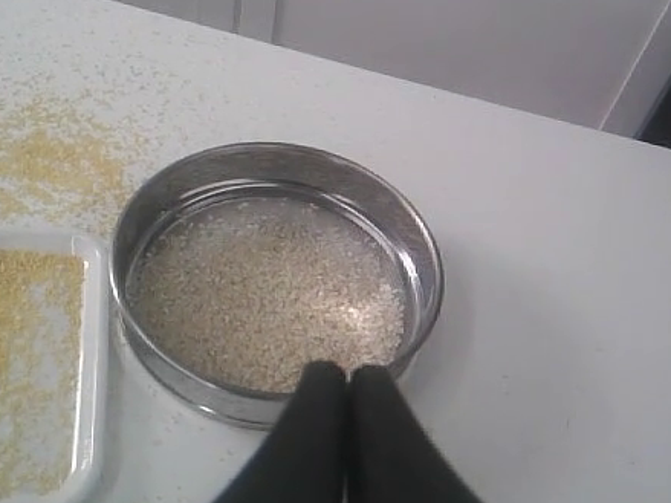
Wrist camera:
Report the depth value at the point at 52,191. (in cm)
The camera is 54.1 centimeters from the point at 52,191.
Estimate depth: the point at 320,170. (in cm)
Estimated at 54.8 centimeters.
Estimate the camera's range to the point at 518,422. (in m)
0.478 meters, roughly.
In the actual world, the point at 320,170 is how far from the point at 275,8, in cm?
Straight line: 59.2 centimeters.
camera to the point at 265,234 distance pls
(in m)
I'd estimate 0.542 meters.
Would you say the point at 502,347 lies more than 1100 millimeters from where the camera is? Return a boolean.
False
